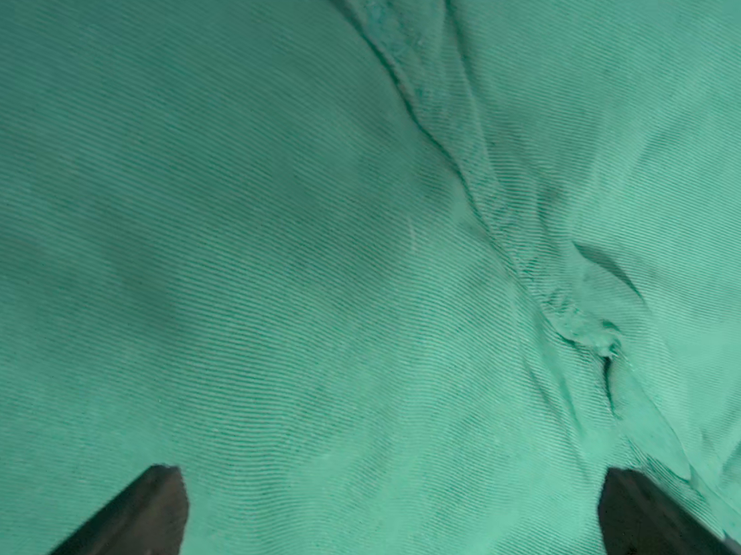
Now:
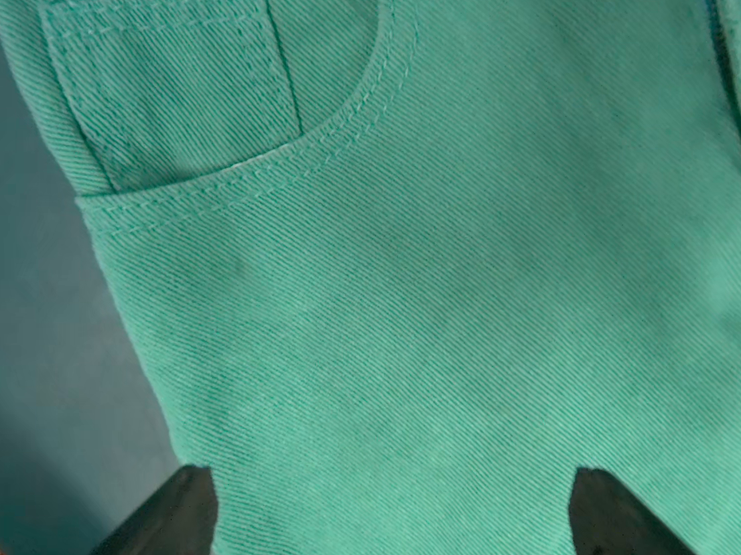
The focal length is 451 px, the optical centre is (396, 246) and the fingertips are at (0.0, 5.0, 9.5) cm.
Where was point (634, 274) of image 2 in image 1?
[264, 139]
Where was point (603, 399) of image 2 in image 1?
[276, 283]
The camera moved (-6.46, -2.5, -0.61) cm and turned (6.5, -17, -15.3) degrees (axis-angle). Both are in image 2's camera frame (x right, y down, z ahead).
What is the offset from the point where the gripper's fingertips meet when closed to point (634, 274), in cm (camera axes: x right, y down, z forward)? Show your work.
Match in image 1: (264, 139)
Lens distortion: small
Corrected for the turn = (264, 139) rotated by (-6.5, 17, 15.3) degrees = (426, 182)
Shift in x = 426 - 634 = -208 px
Pixels from centre = 426 - 396 = 30 px
Depth = (focal length * move right - pixels from centre * move ahead) / shift = (451 * (-6.46) - 30 * (-0.61)) / (-208) = (-2913.46 - (-18.3)) / (-208) = -2895.16 / (-208) = 13.9 cm
Right of the camera = (x - centre x) * depth / focal length = (634 - 396) * 13.9 / 451 = 7.3 cm
Down from the camera = (y - centre y) * depth / focal length = (274 - 246) * 13.9 / 451 = 0.9 cm
Offset = (right, down, depth) - fingertips = (7.3, 0.9, 13.9) - (0.0, 5.0, 9.5) = (7.3, -4.1, 4.4) cm
Between the fingers? no
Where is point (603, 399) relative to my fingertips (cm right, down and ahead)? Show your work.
Match in image 1: (276, 283)
Lens distortion: small
Corrected for the turn = (276, 283) rotated by (-6.5, 17, 15.3) degrees = (398, 318)
Shift in x = 398 - 603 = -205 px
Pixels from centre = 398 - 396 = 2 px
Depth = (focal length * move right - pixels from centre * move ahead) / shift = (451 * (-6.46) - 2 * (-0.61)) / (-205) = (-2913.46 - (-1.22)) / (-205) = -2912.24 / (-205) = 14.2 cm
Right of the camera ≈ 6.5 cm
Down from the camera ≈ 4.5 cm
Offset = (right, down, depth) - fingertips = (6.5, 4.5, 14.2) - (0.0, 5.0, 9.5) = (6.5, -0.5, 4.7) cm
Between the fingers? no
